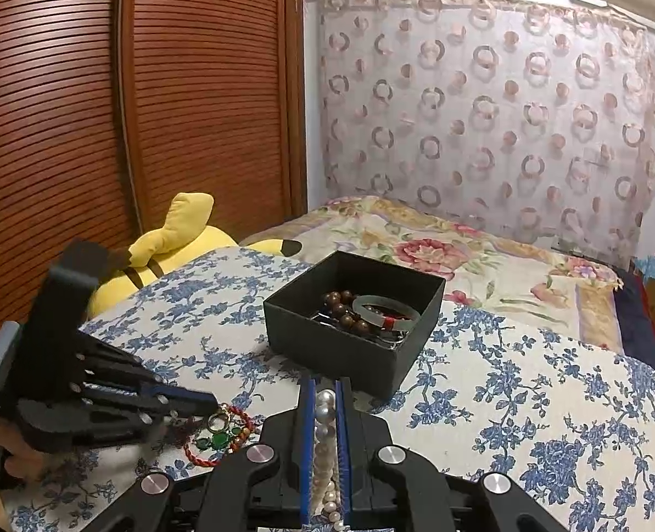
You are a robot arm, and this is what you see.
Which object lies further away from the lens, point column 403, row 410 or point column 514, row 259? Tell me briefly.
Probably point column 514, row 259.
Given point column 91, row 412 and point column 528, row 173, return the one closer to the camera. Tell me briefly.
Point column 91, row 412 is closest.
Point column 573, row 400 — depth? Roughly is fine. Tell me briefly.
It's 0.23 m away.
